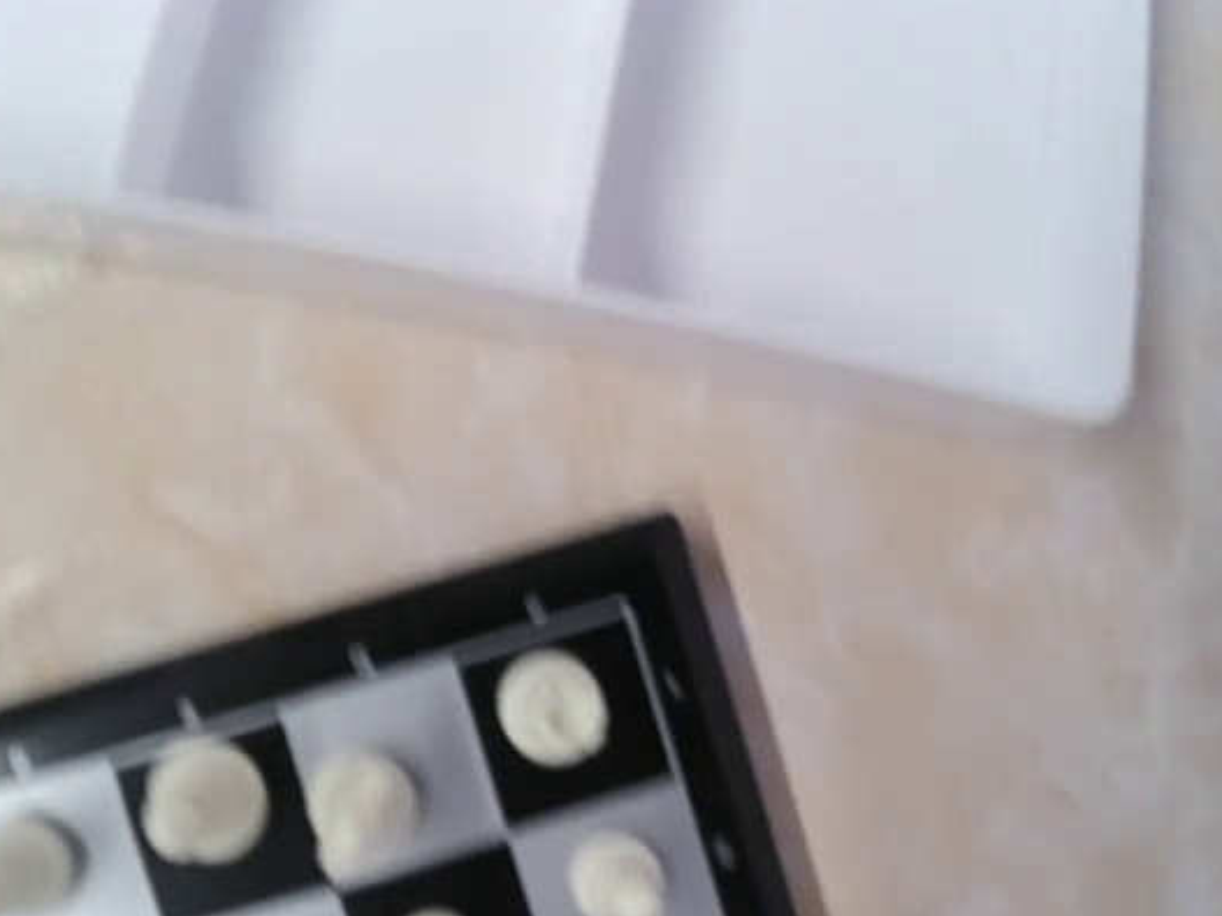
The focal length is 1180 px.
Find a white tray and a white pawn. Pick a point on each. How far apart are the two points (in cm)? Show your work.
White tray: pixel (835, 184), depth ≈ 23.6 cm
White pawn: pixel (617, 880), depth ≈ 20.5 cm
Difference in the image plane ≈ 14.2 cm
Depth difference = 23.6 - 20.5 = 3.1 cm
Straight-line distance = √(difference in the image plane² + depth difference²) = √(14.2² + 3.1²) = 14.5 cm
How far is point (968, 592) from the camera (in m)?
0.237
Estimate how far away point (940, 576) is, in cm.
23.6
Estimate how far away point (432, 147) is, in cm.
22.5
